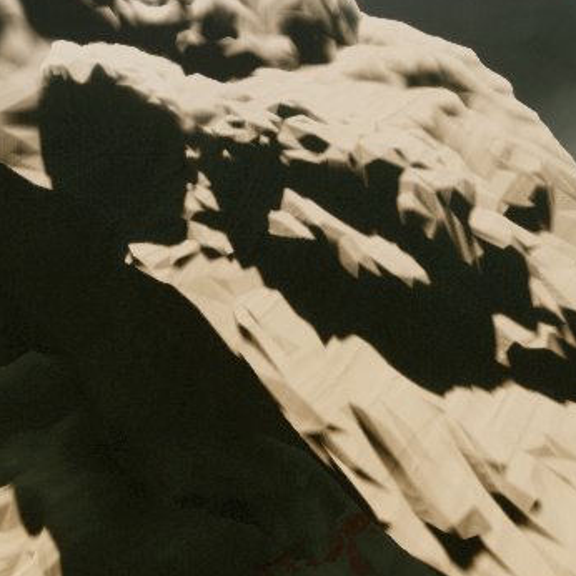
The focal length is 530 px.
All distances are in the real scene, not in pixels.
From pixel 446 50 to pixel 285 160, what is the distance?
11.2m

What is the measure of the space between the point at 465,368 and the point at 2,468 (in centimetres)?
1466

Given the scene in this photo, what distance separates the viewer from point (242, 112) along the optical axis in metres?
19.8

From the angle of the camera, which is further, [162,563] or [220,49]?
[220,49]

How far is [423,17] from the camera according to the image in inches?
2437

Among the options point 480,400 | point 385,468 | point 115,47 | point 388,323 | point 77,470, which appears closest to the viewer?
point 385,468

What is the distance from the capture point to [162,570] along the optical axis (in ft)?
60.9

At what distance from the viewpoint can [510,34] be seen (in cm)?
5938

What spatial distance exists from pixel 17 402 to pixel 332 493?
12.3 m

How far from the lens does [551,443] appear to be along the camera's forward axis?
49.2 feet

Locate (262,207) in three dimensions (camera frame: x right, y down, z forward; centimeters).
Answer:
(-92, -290, 1886)

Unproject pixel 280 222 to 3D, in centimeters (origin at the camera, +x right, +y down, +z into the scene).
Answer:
(-25, -223, 1777)

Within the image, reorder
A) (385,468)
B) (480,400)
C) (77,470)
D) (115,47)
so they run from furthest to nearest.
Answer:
1. (115,47)
2. (77,470)
3. (480,400)
4. (385,468)

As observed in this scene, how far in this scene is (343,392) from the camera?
14886 mm

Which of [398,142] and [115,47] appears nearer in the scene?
[398,142]

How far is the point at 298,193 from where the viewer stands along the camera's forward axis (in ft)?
60.4

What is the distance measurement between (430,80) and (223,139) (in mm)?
10137

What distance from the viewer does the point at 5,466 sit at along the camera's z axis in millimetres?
16923

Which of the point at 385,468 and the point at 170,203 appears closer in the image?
the point at 385,468

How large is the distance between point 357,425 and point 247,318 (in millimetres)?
4718

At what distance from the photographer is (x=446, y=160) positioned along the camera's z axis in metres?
19.8

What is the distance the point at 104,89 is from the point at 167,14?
7.82m

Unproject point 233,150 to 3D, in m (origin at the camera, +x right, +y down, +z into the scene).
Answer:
(-2.01, -5.14, 19.66)
